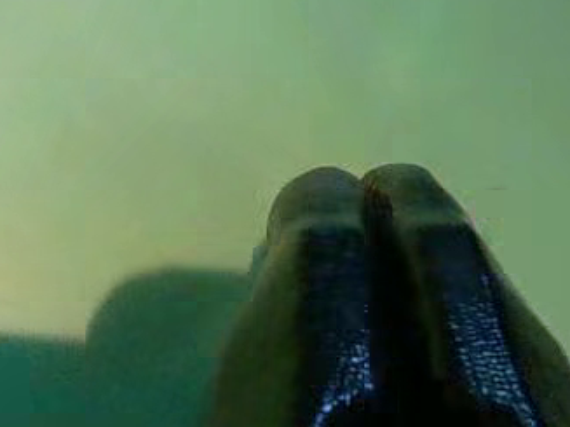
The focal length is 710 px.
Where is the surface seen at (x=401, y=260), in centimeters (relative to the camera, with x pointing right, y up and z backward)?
(1.2, -0.5, -7.3)

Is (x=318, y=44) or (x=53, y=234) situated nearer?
(x=53, y=234)

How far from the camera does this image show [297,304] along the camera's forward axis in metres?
0.065

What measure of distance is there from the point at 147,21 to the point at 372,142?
0.170 feet

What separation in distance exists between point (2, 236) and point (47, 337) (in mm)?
17

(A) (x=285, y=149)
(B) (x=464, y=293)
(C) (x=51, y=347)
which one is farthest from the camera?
(A) (x=285, y=149)

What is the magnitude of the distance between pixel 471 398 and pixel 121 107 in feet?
0.288

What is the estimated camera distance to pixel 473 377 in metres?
0.062

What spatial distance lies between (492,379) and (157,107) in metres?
0.087

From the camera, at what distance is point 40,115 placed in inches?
4.76

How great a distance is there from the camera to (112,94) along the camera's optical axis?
0.128 meters

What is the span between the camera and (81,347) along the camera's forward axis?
0.112m

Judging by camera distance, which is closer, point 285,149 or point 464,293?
point 464,293

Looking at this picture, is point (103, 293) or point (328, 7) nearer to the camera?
point (103, 293)

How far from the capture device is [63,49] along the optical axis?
127 millimetres

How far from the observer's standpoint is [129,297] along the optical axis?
4.61 inches

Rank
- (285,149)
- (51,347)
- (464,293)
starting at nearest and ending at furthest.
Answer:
(464,293) < (51,347) < (285,149)

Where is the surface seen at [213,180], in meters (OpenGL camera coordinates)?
(-0.013, 0.006, -0.130)

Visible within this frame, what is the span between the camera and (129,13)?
0.445 ft

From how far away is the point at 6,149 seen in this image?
4.58 inches

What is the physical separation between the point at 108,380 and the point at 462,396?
0.066 metres

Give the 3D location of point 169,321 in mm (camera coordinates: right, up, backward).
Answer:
(-19, -18, -119)

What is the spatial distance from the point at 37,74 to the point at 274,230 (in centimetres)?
6.3
